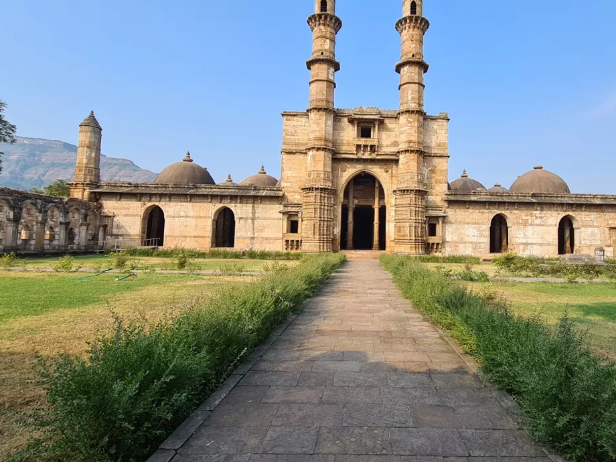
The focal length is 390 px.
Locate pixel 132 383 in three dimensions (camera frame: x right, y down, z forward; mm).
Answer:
(-1176, 1041, 2968)

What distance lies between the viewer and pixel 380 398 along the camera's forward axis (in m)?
3.75

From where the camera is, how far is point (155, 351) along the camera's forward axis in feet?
11.3

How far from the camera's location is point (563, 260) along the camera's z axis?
19.9m

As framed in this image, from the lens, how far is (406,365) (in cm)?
472

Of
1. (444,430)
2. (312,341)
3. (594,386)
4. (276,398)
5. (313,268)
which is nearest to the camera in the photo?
(594,386)

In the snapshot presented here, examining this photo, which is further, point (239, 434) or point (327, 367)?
point (327, 367)

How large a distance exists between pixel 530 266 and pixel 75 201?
26504mm

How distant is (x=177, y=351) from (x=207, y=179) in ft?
111

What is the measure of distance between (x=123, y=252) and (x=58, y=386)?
22.9 metres

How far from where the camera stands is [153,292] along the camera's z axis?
10.9 meters

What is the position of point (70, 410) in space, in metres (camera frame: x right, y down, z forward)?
(-1.50, 1.15, 2.86)

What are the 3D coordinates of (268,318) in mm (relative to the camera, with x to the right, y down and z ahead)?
(-554, 1319, 6206)

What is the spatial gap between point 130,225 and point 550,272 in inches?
1015

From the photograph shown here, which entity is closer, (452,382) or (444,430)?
(444,430)

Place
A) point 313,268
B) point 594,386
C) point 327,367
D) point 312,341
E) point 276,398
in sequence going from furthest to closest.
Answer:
point 313,268 → point 312,341 → point 327,367 → point 276,398 → point 594,386

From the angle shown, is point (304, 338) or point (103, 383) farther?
point (304, 338)

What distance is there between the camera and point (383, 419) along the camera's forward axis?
10.9ft

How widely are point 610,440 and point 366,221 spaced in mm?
31844

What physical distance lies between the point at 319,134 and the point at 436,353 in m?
22.1

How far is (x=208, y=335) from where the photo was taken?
14.7 feet

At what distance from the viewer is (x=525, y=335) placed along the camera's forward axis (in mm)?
3828

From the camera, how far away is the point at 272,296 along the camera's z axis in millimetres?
6815
